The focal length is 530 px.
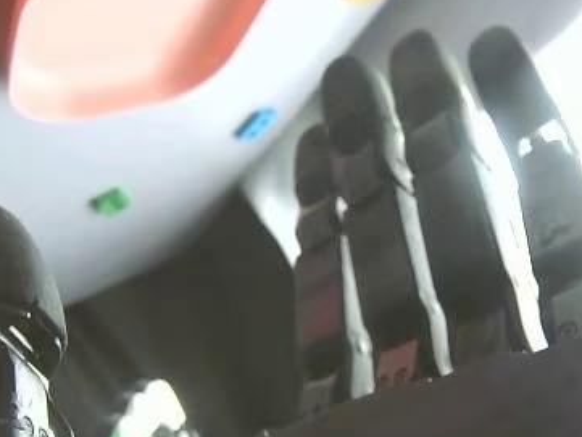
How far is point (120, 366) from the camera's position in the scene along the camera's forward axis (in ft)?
2.786

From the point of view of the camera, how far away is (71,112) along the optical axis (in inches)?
13.25

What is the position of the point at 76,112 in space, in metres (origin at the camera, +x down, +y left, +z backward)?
(-0.058, 0.118, -0.339)

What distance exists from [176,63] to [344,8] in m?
0.151

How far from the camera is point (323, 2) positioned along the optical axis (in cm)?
41.5

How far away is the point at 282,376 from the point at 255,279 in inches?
6.90

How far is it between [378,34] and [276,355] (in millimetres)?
576

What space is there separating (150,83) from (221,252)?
0.623 meters

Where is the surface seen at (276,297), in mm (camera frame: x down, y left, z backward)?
(137, 26, -932)

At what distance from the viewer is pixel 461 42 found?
17.84 inches

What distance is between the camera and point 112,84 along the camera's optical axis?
353mm

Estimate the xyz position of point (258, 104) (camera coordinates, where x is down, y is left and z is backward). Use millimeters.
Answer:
(-104, 27, -527)

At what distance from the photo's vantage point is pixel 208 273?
957mm

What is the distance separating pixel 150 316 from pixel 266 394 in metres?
0.225

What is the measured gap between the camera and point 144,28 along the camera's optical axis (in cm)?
33.5

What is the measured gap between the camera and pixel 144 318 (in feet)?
2.925

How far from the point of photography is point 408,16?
1.551 ft
